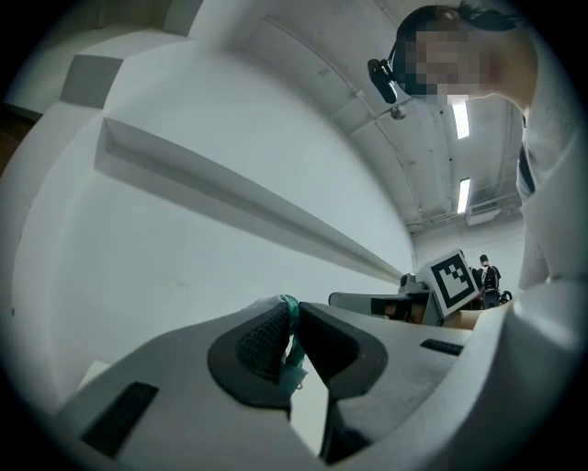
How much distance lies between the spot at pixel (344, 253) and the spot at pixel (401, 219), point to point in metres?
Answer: 3.04
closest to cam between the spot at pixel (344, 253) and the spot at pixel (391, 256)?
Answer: spot at pixel (344, 253)
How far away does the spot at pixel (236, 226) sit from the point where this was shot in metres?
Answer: 0.61
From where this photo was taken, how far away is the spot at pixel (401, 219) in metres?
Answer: 2.99
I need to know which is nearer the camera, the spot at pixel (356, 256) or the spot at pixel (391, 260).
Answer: spot at pixel (356, 256)
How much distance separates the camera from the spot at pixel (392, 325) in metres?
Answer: 0.06
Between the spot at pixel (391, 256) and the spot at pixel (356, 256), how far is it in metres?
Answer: 0.74
